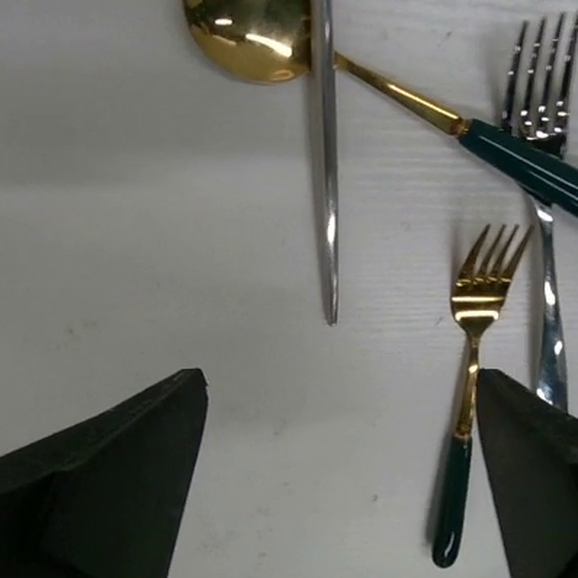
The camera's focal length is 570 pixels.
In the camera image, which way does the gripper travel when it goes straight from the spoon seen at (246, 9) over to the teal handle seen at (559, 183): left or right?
right
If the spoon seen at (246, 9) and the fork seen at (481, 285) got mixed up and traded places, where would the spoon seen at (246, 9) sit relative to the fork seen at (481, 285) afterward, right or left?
right
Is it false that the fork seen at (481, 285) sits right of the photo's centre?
no
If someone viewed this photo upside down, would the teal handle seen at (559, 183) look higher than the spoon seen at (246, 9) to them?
yes
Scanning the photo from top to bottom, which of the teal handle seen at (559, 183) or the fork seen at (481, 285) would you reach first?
the teal handle
